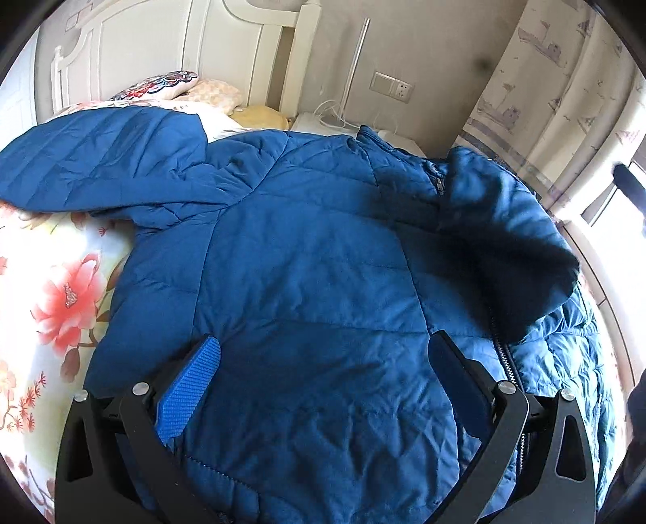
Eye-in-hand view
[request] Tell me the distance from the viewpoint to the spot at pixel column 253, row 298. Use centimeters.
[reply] The spot at pixel column 253, row 298 sits about 15.0 centimeters away.
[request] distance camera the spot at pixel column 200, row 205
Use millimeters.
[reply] That's 183 millimeters.
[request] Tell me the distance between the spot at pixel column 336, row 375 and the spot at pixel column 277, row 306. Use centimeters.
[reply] Looks like 5.4 centimeters.
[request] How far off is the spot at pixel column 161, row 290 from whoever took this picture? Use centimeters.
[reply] Approximately 13.3 centimeters.
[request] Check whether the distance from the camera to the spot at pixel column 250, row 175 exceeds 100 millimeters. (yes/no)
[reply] Yes
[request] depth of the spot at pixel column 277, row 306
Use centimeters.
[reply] Somewhere near 15.0 centimeters.
